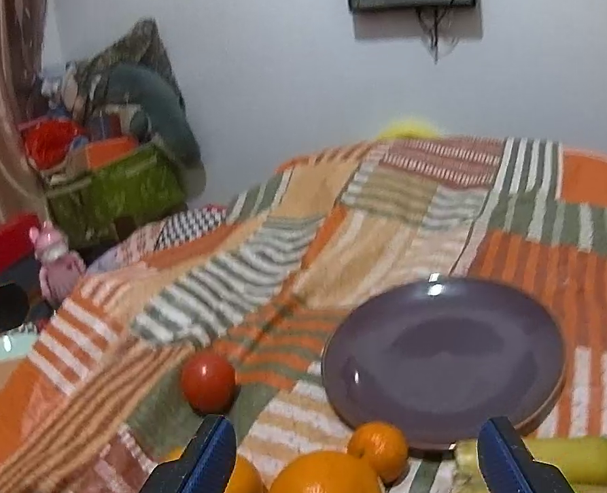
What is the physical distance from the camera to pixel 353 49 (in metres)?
1.312

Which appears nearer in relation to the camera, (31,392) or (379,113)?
(31,392)

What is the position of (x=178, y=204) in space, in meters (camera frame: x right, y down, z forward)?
(-0.550, -0.197, 1.797)

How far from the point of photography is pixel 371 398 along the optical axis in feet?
0.953

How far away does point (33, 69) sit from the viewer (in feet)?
5.333

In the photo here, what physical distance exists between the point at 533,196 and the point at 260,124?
122.7 cm

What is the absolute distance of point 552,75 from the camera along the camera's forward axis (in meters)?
1.076

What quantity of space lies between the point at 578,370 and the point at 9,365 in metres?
0.833

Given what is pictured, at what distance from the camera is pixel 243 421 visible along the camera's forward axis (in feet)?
0.962

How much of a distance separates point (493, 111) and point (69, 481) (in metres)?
1.389

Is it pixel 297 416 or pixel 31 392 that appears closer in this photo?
pixel 297 416

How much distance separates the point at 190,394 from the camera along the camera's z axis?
1.024 ft

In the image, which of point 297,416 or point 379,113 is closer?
point 297,416

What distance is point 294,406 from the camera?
0.299m

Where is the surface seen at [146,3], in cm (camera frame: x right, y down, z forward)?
(-68.9, -106.4, 149.8)

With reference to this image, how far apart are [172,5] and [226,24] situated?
28.5 cm

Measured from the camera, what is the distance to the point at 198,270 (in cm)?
50.7

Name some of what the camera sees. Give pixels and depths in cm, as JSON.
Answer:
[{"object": "pink toy", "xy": [53, 260], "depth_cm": 92.0}, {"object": "bed", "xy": [434, 249], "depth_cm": 47.3}, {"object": "purple plate", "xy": [445, 369], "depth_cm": 30.5}]
